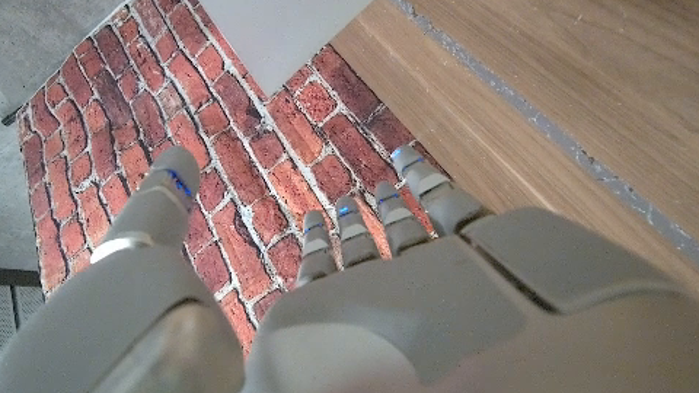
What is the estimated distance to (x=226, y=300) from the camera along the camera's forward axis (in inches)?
22.25

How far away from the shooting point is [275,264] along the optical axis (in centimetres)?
56.8

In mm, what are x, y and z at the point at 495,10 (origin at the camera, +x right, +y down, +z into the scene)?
(105, -124, 243)

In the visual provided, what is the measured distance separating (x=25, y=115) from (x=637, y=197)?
4.317 feet

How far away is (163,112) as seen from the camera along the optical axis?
75.3cm

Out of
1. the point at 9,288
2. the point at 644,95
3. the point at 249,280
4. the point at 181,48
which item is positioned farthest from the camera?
the point at 9,288

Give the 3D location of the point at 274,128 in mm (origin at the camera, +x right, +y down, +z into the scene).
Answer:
(-160, -131, 663)

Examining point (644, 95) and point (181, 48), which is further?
point (181, 48)

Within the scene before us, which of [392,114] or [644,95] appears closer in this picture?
[644,95]

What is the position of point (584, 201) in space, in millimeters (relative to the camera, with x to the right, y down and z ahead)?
(199, 3, 303)

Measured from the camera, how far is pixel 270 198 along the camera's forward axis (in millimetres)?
614

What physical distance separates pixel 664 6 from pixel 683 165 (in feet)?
0.293

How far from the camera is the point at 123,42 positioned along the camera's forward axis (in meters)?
0.831

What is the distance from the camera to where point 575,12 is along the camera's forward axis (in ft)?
0.645

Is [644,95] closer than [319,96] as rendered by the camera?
Yes

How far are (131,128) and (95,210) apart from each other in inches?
7.96

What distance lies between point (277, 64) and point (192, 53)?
70.5 cm

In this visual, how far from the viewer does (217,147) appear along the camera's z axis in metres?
0.676

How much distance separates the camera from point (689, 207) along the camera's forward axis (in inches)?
8.71

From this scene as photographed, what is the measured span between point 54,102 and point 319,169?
0.847 metres

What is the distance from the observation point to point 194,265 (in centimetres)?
60.1

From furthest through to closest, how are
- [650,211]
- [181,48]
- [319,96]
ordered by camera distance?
1. [181,48]
2. [319,96]
3. [650,211]

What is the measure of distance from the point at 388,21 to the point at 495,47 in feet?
0.538
